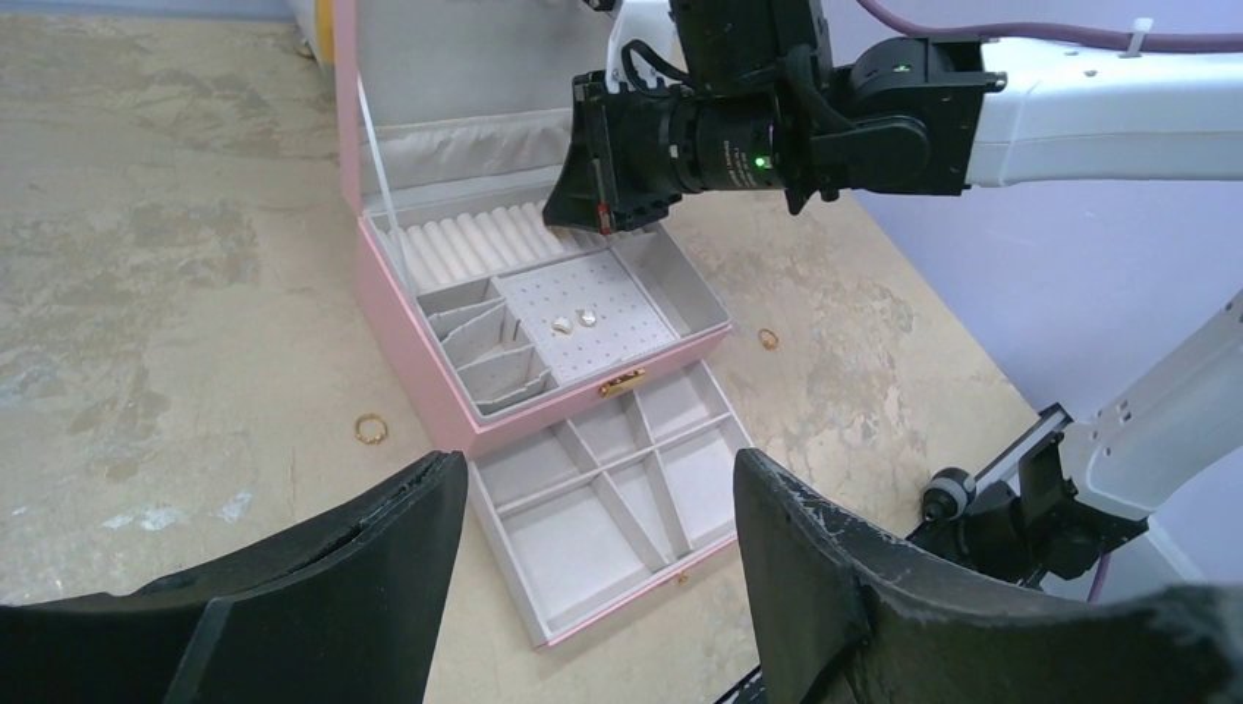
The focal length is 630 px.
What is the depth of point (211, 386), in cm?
39.5
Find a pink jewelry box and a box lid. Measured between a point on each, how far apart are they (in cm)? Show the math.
Pink jewelry box: pixel (546, 329), depth ≈ 42.9 cm
Box lid: pixel (463, 66), depth ≈ 40.6 cm
Offset across the image ≈ 17.7 cm
Depth offset = 42.9 − 40.6 = 2.3 cm
Distance = √(offset across the image² + depth offset²) = √(17.7² + 2.3²) = 17.8 cm
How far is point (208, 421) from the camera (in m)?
0.38
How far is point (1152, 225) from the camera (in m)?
0.63
